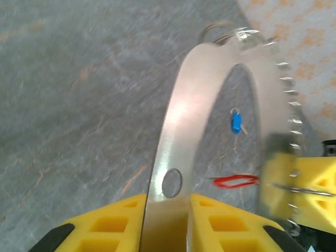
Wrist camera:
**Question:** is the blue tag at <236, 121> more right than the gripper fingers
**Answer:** yes

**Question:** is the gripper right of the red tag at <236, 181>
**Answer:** no

